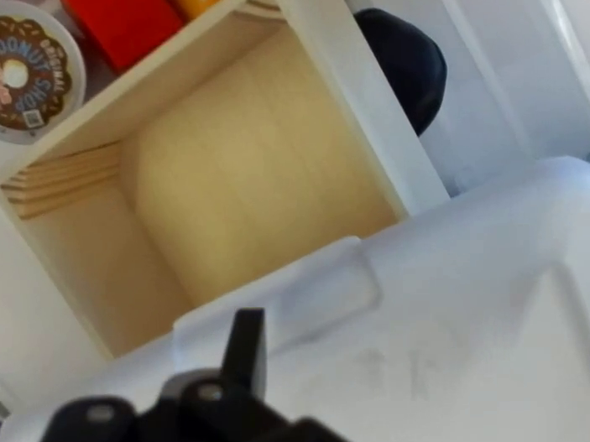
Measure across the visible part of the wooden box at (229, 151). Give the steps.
Physical size ≈ 13.7 cm
Endpoints: (37, 254), (380, 71)
Size in pixels = √((380 - 37)² + (254 - 71)²) = 389 px
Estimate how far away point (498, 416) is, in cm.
18.1
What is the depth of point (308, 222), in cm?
26.7
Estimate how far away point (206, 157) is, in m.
0.260
